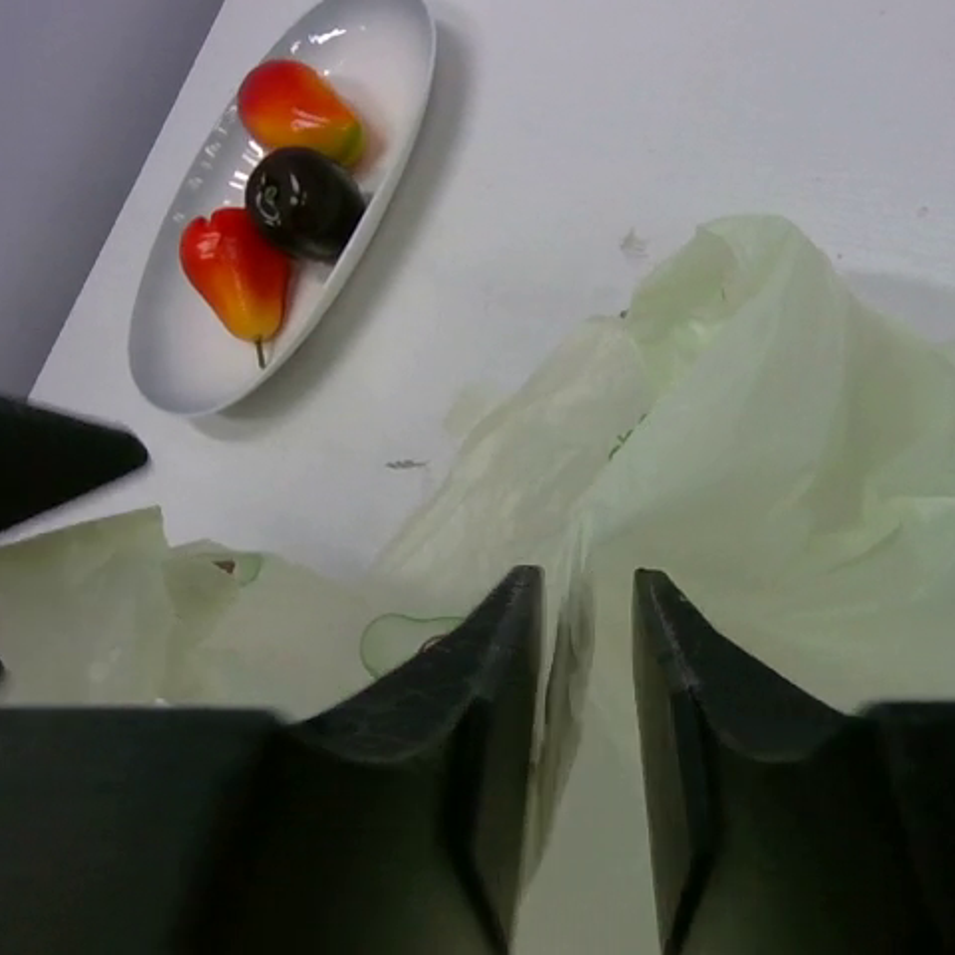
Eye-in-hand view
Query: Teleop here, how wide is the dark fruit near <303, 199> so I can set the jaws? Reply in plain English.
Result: A grasp on the dark fruit near <303, 199> requires a jaw opening of about 6.1 centimeters.
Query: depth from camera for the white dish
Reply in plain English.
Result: From the lens, the white dish is about 50.7 centimeters away.
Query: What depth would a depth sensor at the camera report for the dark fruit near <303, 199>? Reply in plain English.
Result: From the viewpoint of this photo, the dark fruit near <303, 199> is 43.8 centimeters away.
